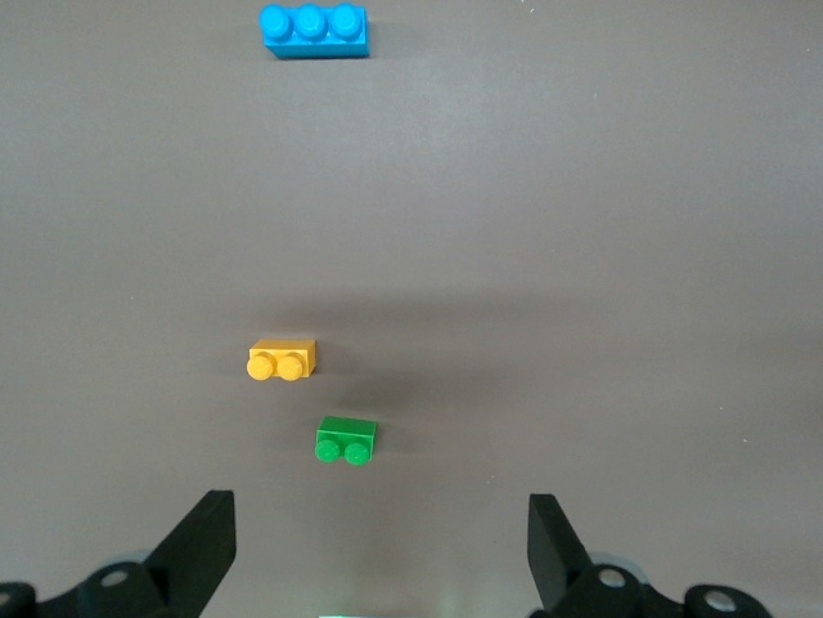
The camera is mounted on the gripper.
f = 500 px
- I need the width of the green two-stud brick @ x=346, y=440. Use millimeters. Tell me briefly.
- Best guess: 65 millimetres.
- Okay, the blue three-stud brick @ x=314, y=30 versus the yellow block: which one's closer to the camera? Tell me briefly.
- The blue three-stud brick.
